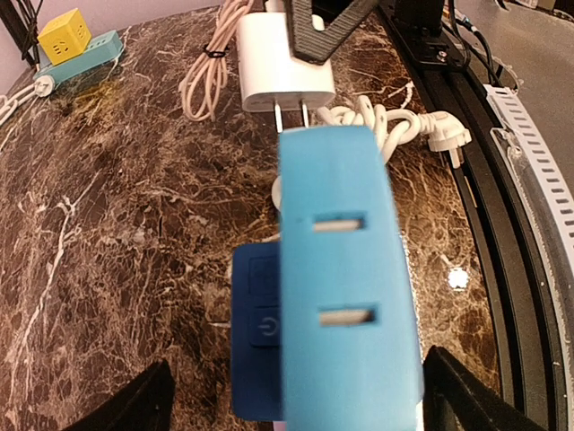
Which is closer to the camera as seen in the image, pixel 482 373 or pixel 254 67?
pixel 254 67

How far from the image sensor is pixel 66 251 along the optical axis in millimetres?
217

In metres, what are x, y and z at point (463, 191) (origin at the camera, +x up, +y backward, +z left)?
(0.019, -0.208, -0.141)

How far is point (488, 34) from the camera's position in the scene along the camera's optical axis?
325 millimetres

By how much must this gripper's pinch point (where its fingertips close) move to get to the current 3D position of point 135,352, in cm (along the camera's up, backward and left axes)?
(-3.5, -8.1, 9.7)

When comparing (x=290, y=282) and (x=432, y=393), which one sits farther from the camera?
(x=432, y=393)

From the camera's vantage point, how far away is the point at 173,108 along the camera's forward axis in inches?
11.37

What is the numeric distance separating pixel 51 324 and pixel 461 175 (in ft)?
1.138

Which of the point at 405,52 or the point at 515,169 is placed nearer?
the point at 515,169

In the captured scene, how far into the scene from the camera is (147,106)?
0.298m

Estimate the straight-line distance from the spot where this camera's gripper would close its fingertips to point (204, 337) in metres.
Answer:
0.099

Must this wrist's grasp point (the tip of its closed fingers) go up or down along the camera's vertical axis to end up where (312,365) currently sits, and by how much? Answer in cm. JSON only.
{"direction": "up", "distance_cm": 3.6}

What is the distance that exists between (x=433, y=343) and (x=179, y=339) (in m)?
0.157

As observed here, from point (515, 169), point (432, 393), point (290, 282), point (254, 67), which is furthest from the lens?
point (515, 169)

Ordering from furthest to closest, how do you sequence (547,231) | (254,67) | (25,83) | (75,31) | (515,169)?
(25,83) > (75,31) > (515,169) > (547,231) > (254,67)

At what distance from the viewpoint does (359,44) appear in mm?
316

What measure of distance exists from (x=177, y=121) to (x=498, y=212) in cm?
29.2

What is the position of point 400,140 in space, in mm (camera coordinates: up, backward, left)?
(51, -193, -82)

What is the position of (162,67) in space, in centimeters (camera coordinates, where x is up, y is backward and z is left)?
(18.6, -33.6, 14.6)

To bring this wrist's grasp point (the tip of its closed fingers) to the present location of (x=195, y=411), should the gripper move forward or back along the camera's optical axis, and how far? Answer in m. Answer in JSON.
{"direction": "forward", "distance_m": 0.061}

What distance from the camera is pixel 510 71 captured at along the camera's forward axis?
27.7cm

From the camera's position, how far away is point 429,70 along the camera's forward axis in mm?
283

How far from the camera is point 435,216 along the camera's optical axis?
0.200 metres

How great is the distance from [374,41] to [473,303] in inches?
12.09

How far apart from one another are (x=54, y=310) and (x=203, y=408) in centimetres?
14.5

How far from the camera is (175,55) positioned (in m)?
0.349
